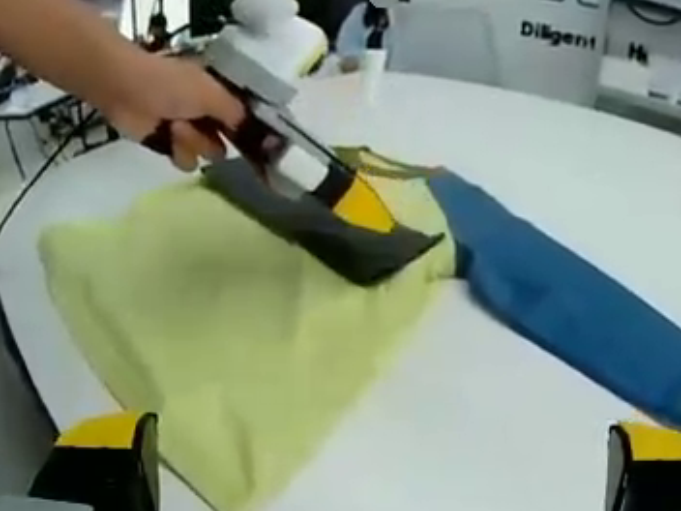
- depth of the spot at pixel column 134, row 70: 25 centimeters.
- real distance the sleeve at column 604, row 324 to the shirt at column 227, row 316: 28 centimeters.
- lens-to-shirt at column 227, row 316 distance: 29 centimeters.
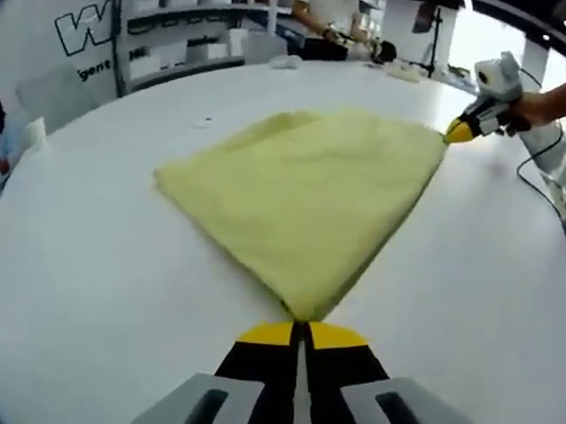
- depth of the spot at pixel column 371, row 205: 18 centimeters.
- real distance the spot at pixel column 371, row 205 to the spot at pixel column 245, row 299: 12 centimeters.
- lens-to-spot at pixel column 208, row 247 distance: 16 centimeters.
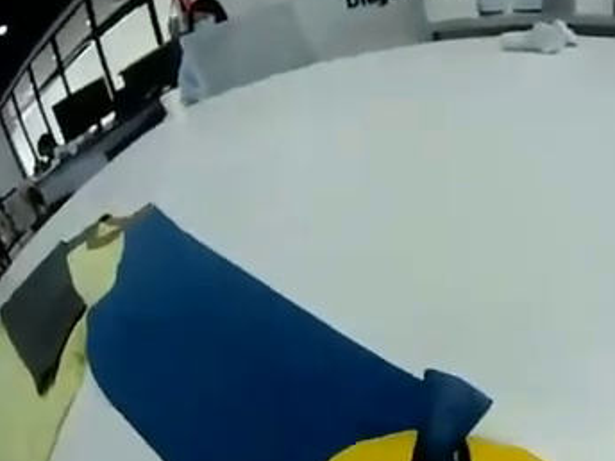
- depth of the cloth at column 539, row 38: 53 centimeters.
- real distance the cloth at column 539, row 38 to the spot at pixel column 592, row 40: 22 centimeters.
- lens-to-spot at pixel column 360, row 29 distance: 234 centimeters.
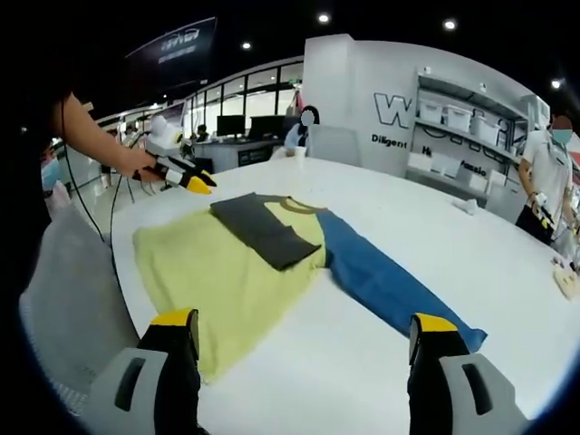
- depth of the blue sleeve at column 390, row 290: 26 centimeters.
- real distance the blue sleeve at column 390, row 290 to the spot at pixel column 402, row 144: 257 centimeters.
- lens-to-spot at pixel column 335, row 298 distance: 25 centimeters.
